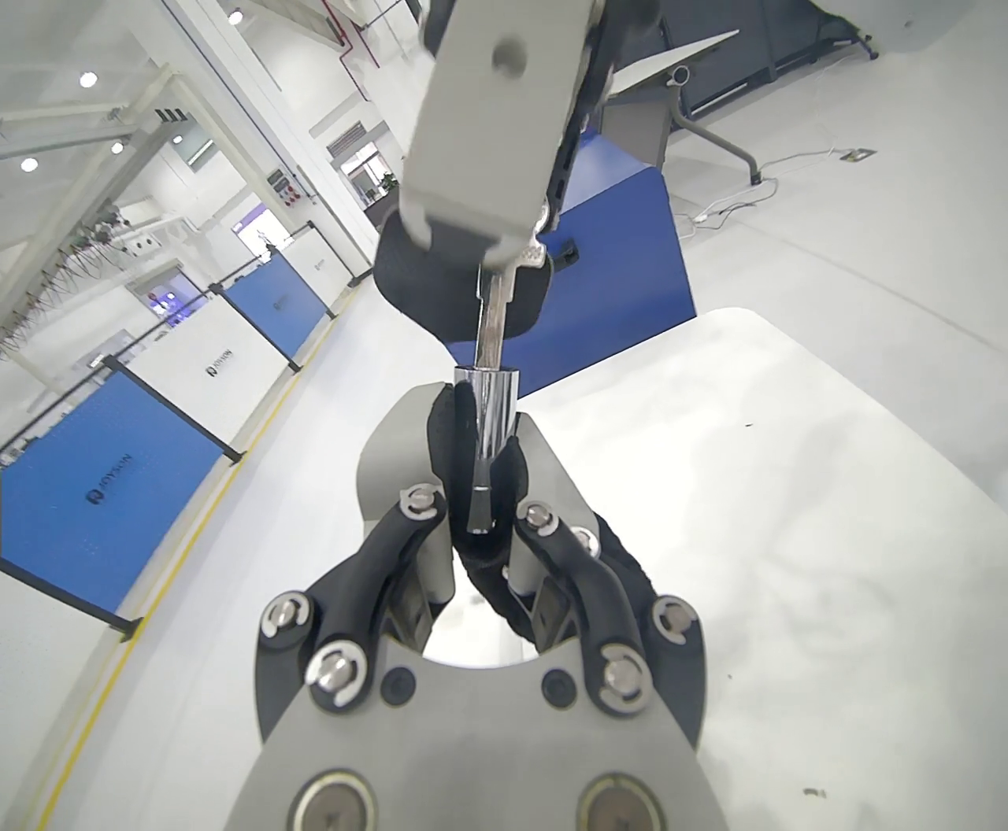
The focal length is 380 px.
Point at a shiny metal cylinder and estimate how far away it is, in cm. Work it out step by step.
Position in the image: (494, 388)
Edge pixels: (478, 533), (487, 368)
Size in pixels = √((487 − 478)² + (533 − 368)²) = 165 px
True size ≈ 4.9 cm
Depth = focal length × true size ÷ size in pixels = 380 × 4.9 ÷ 165 = 11.3 cm
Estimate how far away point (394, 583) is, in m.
0.07
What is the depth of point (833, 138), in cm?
189.0
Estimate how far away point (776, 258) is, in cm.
149.7
